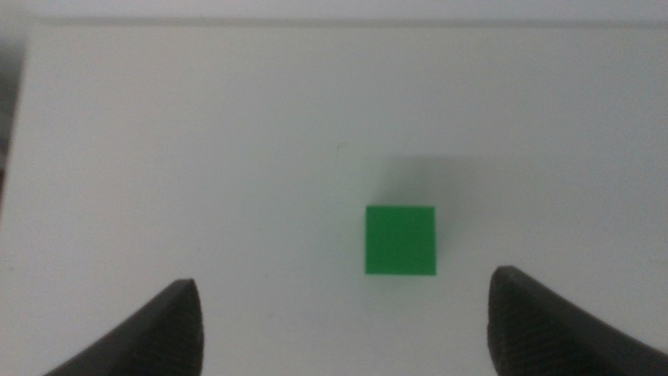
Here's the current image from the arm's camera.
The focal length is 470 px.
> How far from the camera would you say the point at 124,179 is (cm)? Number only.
40.4
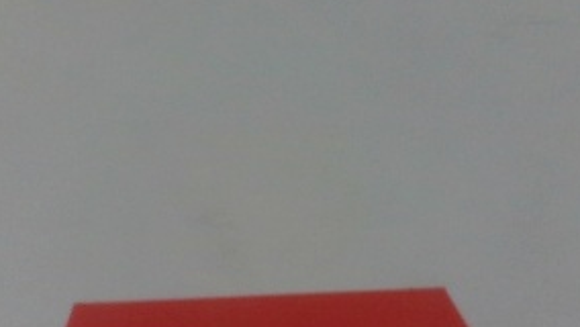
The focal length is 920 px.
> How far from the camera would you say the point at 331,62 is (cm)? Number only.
23.0
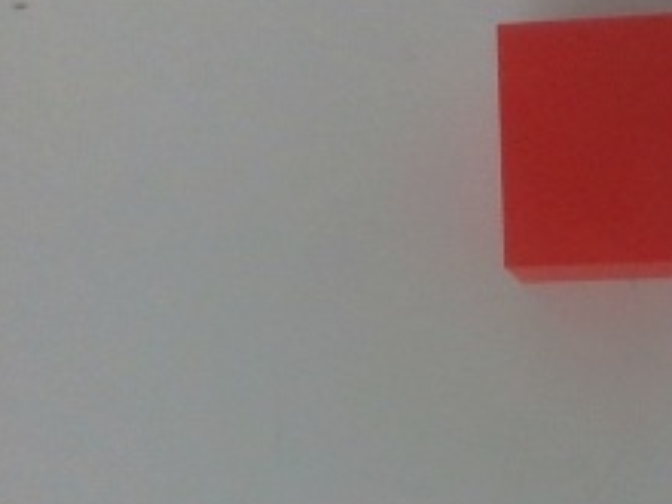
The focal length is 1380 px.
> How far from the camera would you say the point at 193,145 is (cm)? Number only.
34.8
